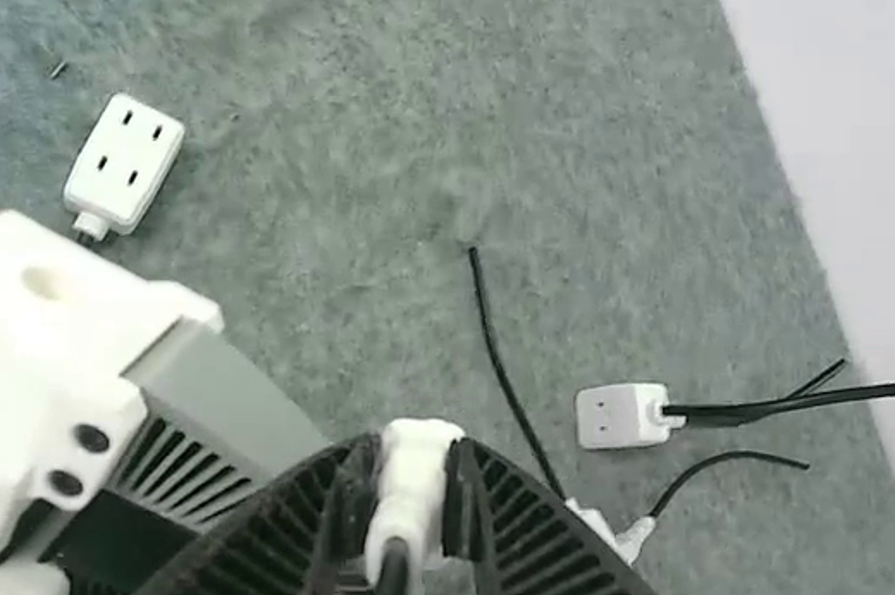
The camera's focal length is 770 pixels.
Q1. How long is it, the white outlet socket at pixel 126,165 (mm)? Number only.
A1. 56

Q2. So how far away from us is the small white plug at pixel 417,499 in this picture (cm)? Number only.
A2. 11.9

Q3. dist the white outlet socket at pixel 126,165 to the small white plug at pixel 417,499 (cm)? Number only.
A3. 24.1

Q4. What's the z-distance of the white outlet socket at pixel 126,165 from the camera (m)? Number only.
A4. 0.305

